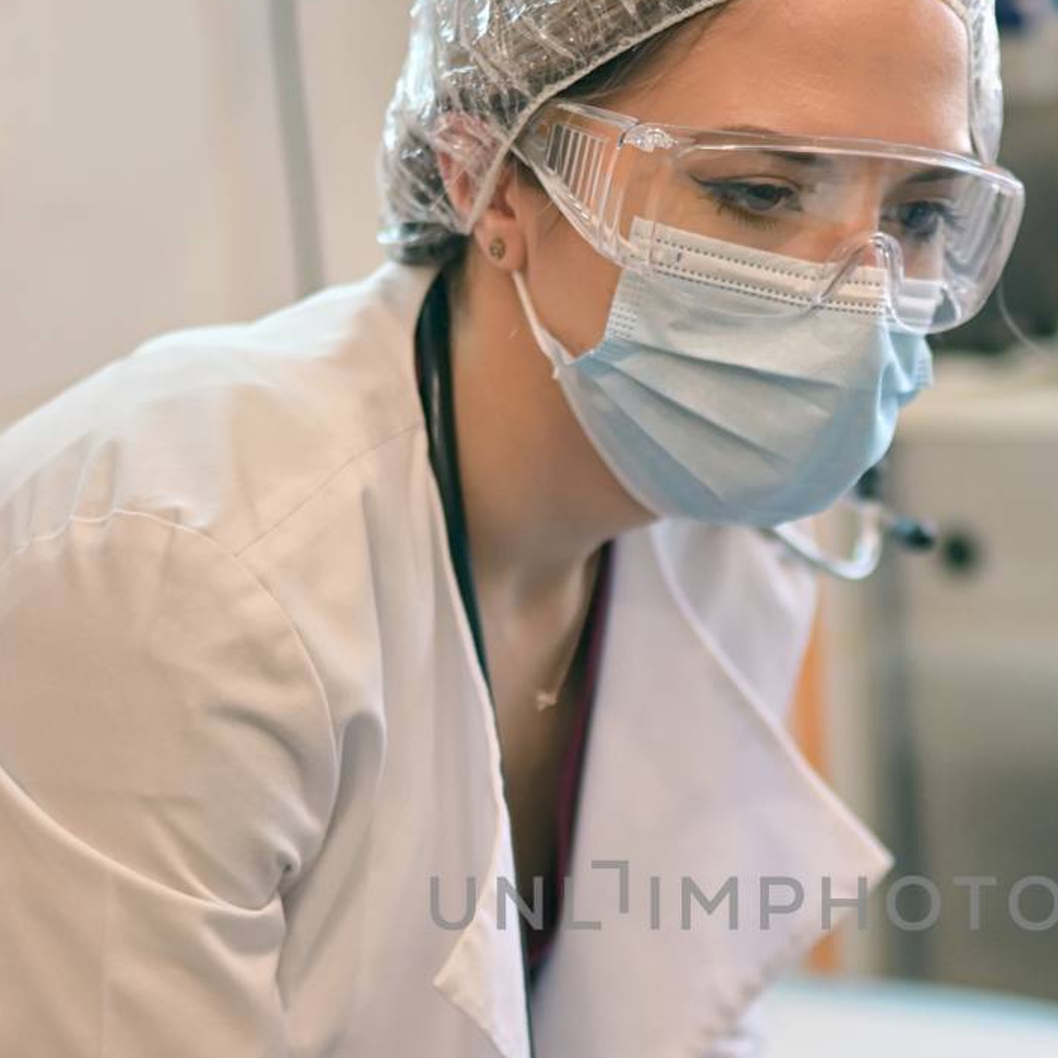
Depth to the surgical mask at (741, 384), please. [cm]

131.6 cm.

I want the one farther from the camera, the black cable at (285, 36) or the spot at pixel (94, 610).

The more distant is the black cable at (285, 36).

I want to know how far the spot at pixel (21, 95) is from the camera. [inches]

It's 67.2 in away.

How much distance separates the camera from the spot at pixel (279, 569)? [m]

1.262 m from the camera.

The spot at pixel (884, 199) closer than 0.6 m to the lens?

no

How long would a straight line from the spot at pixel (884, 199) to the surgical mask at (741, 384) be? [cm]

approx 7.7 cm

